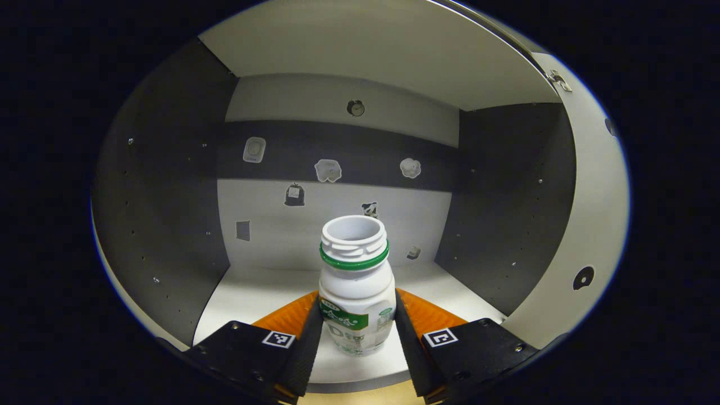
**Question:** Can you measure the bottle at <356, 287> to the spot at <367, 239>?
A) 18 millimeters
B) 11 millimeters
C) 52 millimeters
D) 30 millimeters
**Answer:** D) 30 millimeters

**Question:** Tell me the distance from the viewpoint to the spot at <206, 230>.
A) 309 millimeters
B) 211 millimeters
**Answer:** B) 211 millimeters

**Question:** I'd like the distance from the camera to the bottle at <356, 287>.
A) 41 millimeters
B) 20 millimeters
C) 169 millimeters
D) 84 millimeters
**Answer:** D) 84 millimeters

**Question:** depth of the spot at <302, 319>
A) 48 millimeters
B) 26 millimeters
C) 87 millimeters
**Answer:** C) 87 millimeters

